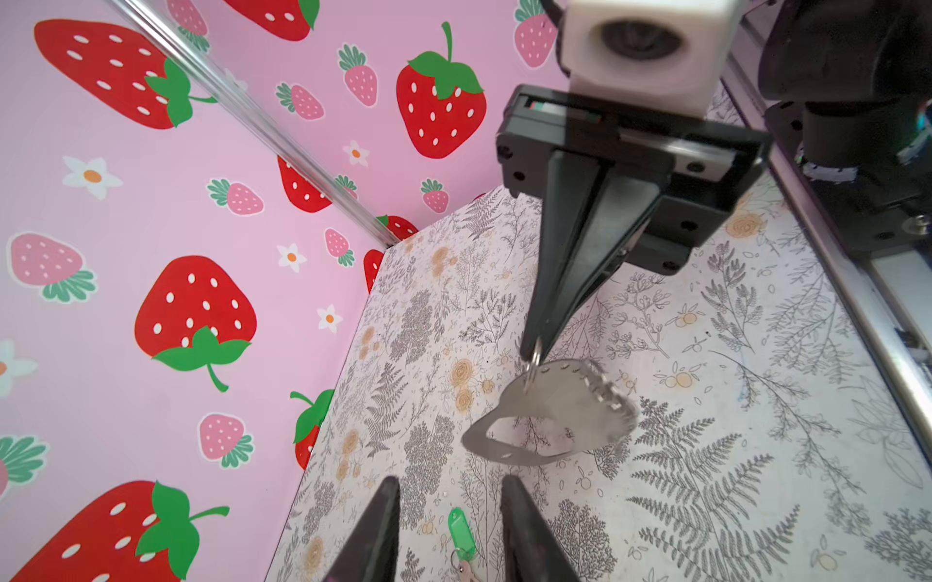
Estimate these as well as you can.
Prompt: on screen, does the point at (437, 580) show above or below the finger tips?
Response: below

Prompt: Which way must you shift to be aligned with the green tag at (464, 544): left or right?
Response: right

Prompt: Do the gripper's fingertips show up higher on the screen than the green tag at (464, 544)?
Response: yes

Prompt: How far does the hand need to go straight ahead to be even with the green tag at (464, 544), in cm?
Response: ~13.6 centimetres

